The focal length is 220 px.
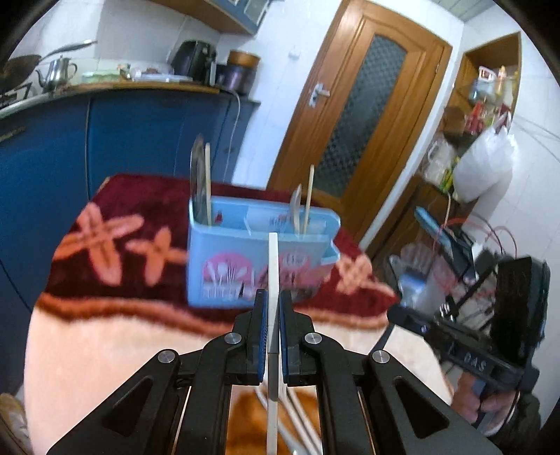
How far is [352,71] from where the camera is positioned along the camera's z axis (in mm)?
1006

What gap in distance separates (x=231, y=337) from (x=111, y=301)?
200 millimetres

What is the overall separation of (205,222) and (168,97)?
28.09 inches

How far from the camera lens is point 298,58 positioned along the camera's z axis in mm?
1098

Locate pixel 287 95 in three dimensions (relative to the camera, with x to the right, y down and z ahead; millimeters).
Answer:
(82, -1007, 1265)

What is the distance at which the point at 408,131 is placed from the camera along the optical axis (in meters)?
1.138

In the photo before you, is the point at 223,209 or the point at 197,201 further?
the point at 223,209

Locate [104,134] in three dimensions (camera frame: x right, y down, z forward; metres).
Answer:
(-0.509, -0.313, 0.438)

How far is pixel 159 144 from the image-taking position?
2.352ft

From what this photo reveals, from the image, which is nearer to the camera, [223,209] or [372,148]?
[223,209]

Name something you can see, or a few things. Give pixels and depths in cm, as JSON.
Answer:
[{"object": "thin white stick", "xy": [272, 266], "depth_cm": 12.7}]

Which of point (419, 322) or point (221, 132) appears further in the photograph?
point (221, 132)

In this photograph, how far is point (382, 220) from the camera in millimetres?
1444

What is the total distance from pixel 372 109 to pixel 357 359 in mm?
1522

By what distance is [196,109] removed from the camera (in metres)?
0.805

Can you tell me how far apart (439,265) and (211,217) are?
542 millimetres

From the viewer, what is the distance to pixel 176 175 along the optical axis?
3.108ft

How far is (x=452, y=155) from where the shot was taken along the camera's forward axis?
0.854m
